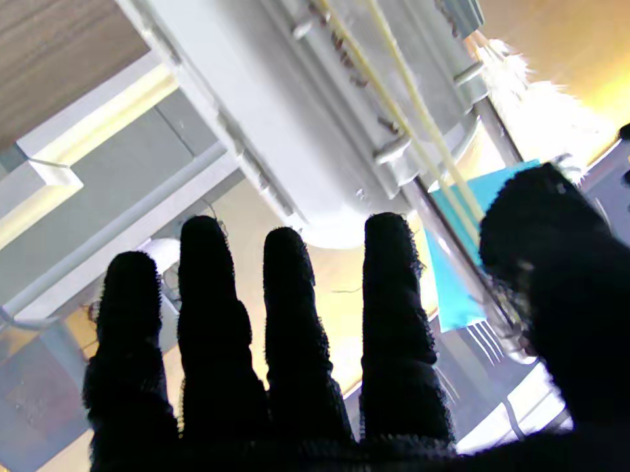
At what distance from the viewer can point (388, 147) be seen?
19.8cm

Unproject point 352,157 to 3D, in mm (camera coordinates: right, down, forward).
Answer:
(20, -43, 202)

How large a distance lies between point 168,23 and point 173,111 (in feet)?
0.974

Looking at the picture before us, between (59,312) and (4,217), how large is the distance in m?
0.140

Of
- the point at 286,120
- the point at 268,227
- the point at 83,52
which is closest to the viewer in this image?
the point at 286,120

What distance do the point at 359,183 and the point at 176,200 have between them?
33.9 centimetres

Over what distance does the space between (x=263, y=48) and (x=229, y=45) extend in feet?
0.060

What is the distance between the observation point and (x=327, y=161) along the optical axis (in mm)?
201

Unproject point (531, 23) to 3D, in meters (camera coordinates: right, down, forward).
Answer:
(0.313, -0.312, 0.559)

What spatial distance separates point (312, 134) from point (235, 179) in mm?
311

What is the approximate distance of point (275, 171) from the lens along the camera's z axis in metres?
0.222

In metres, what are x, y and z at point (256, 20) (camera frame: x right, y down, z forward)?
(-0.029, -0.107, 0.177)

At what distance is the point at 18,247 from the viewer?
0.424 metres

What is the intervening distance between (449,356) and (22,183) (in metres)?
0.667

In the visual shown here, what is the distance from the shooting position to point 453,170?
0.217m

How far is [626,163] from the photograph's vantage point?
24.48 inches

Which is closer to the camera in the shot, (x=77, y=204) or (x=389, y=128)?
(x=389, y=128)

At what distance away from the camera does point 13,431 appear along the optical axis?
0.415 meters

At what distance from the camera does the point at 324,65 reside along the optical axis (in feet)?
0.612

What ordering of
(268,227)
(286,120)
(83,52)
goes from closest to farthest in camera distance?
(286,120)
(83,52)
(268,227)

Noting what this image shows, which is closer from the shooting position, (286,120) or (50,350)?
(286,120)

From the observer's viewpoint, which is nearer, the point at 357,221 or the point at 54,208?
the point at 357,221

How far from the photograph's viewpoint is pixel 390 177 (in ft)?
0.667
